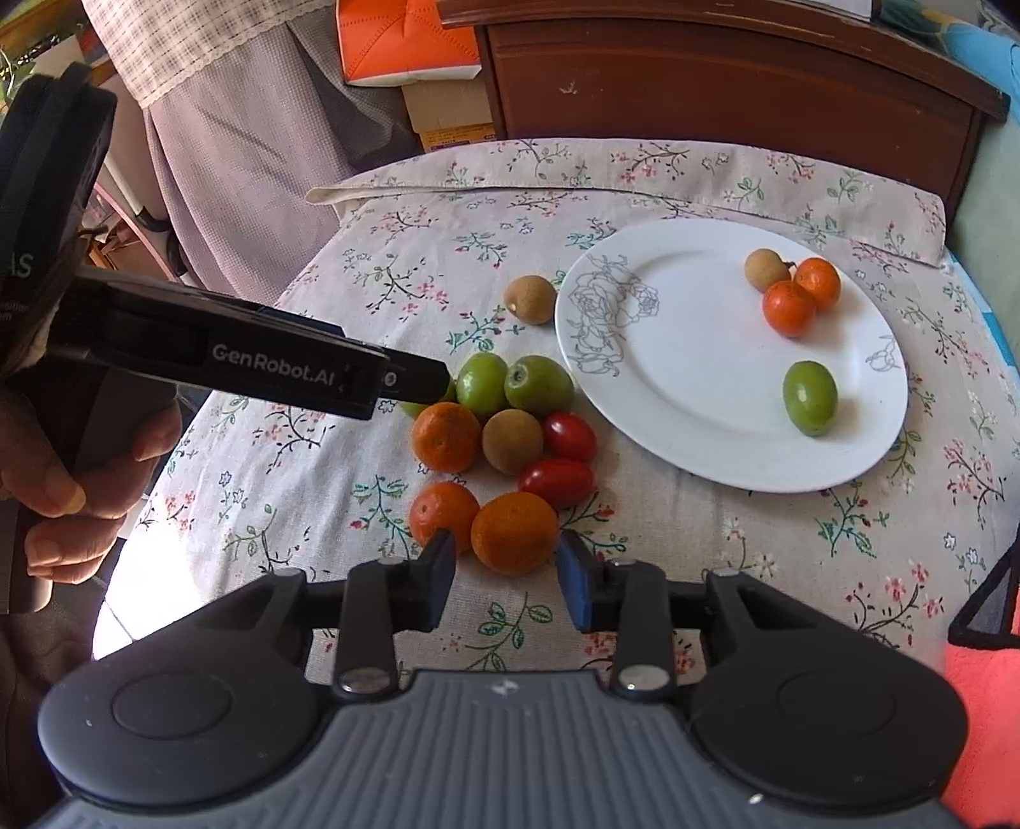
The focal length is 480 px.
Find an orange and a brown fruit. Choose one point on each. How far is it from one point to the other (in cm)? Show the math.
Orange: at (515, 530), depth ≈ 16.9 cm
Brown fruit: at (511, 435), depth ≈ 20.3 cm
Difference in the image plane ≈ 3.4 cm
Depth difference = 20.3 - 16.9 = 3.4 cm
Straight-line distance = √(difference in the image plane² + depth difference²) = √(3.4² + 3.4²) = 4.8 cm
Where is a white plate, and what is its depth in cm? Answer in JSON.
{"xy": [667, 340], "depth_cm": 24.0}
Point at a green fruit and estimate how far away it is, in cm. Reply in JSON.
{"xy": [809, 387], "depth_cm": 18.3}
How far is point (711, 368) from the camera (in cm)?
22.6
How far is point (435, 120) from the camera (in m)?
0.48
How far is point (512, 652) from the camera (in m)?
0.17
